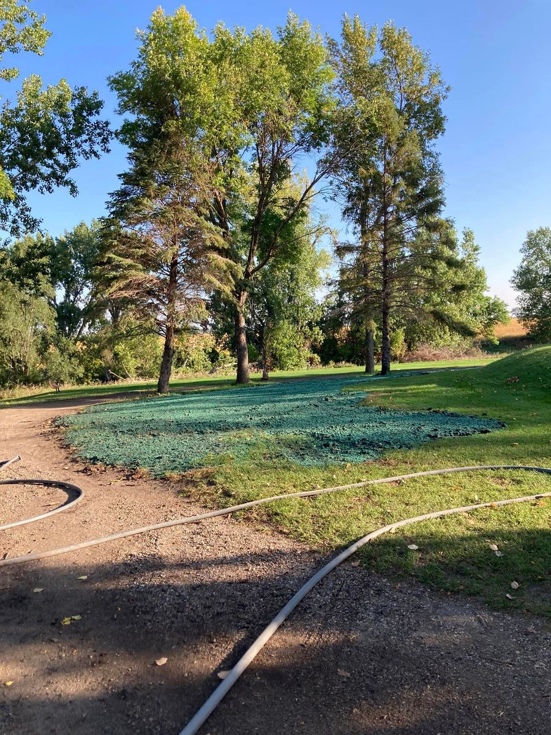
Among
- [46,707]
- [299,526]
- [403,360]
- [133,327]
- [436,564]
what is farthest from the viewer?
[403,360]

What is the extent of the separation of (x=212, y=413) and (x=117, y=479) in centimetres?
525

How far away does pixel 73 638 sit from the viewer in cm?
262

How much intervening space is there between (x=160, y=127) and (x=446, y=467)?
17.7 m

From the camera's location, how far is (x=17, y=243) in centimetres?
3359

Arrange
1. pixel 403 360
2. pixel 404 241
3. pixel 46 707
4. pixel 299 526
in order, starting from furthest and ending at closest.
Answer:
pixel 403 360
pixel 404 241
pixel 299 526
pixel 46 707

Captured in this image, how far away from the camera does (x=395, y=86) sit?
23.9m

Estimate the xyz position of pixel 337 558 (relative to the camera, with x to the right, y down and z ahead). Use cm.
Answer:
(43, 131, 328)

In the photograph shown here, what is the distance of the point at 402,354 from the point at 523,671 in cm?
3966

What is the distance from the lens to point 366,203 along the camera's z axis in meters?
23.0

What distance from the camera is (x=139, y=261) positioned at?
1719 cm

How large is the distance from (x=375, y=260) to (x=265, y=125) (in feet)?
25.2

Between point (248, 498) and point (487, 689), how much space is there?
9.38 ft

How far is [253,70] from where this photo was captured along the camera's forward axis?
17.6 meters

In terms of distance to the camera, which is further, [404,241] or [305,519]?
[404,241]

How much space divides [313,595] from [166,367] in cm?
1681

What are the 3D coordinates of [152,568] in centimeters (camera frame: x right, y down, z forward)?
(-88, 143, 338)

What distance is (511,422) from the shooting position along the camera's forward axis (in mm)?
8422

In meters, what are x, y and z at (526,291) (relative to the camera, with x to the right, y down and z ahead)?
(26.20, -7.88, 49.62)

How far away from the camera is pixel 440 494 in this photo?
4.54m

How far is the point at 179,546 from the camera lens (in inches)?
147

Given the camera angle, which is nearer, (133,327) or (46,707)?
(46,707)

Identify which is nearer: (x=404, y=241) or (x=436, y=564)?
(x=436, y=564)
